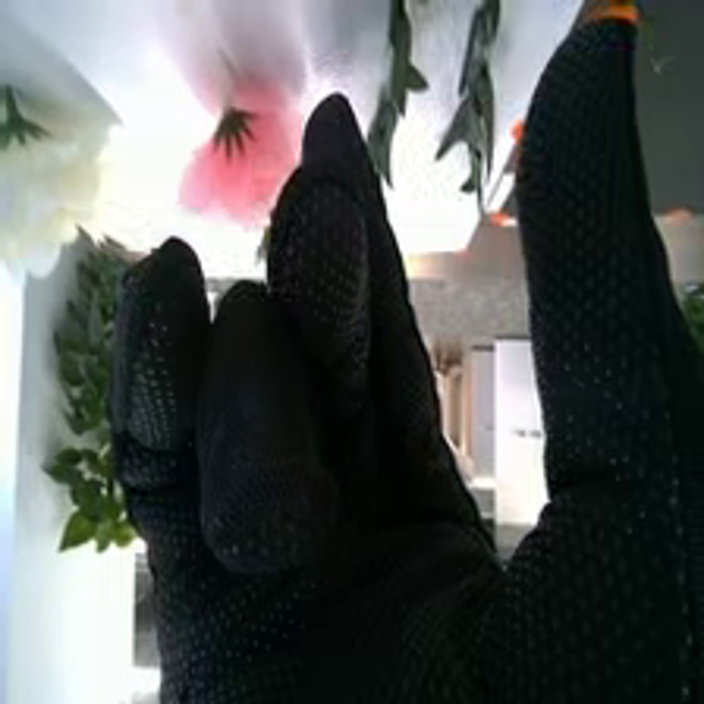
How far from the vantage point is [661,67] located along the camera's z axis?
14.0 cm

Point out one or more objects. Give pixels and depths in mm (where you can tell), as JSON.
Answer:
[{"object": "leafy green sprig", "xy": [99, 394]}, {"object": "pink flower", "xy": [237, 158], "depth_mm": 144}, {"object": "white flower", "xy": [55, 190]}]

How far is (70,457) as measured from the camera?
2475 mm

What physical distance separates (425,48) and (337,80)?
36 millimetres

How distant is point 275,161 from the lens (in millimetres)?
148

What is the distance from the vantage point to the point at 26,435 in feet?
7.471

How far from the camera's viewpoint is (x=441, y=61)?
0.464 ft

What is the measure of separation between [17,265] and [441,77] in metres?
0.179

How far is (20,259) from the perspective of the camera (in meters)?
0.143

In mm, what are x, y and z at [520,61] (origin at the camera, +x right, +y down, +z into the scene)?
(66, -65, 140)

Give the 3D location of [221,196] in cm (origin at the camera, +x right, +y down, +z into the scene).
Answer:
(-5.5, -3.5, 14.4)

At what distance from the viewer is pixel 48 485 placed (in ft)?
7.887

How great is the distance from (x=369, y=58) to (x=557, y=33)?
7.0 cm

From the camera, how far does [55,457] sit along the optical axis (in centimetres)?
243.7
